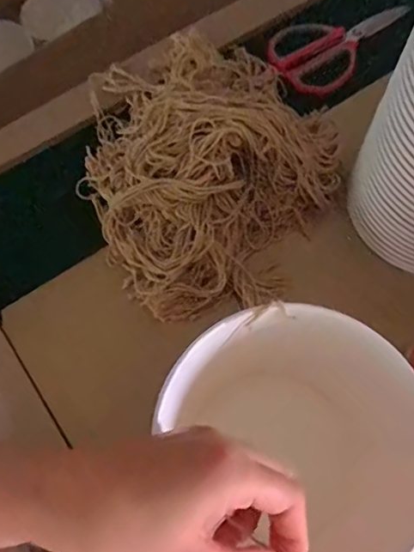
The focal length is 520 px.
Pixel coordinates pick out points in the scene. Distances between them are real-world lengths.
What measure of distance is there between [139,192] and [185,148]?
0.184 ft

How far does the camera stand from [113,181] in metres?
0.488

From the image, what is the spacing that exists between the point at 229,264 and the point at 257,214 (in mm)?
58

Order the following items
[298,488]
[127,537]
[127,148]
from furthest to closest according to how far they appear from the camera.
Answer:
[127,148] → [298,488] → [127,537]

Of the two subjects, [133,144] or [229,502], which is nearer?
[229,502]

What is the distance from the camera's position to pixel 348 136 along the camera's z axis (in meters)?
0.497

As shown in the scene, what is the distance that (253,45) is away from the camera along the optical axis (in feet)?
1.889

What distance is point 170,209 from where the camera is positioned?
45.0 cm

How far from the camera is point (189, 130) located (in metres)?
0.446

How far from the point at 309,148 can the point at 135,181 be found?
0.529 feet

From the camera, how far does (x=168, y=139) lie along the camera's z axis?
45.5 cm

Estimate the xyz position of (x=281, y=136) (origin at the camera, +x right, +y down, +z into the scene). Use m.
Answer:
(0.066, -0.125, 0.458)

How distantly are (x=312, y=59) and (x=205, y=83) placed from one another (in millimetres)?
163

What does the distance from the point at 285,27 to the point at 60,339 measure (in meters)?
0.428

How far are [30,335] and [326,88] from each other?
0.401 metres

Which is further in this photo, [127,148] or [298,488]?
[127,148]

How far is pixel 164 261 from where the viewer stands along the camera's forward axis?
45.8 centimetres

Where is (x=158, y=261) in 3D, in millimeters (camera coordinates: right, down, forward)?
(-43, -13, 460)

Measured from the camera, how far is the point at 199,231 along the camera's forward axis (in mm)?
442

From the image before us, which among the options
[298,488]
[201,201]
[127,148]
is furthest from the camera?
[127,148]

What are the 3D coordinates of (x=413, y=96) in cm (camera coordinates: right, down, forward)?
(14.7, -12.8, 36.7)

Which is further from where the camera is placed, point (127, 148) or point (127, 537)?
point (127, 148)

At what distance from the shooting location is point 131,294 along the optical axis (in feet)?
1.547
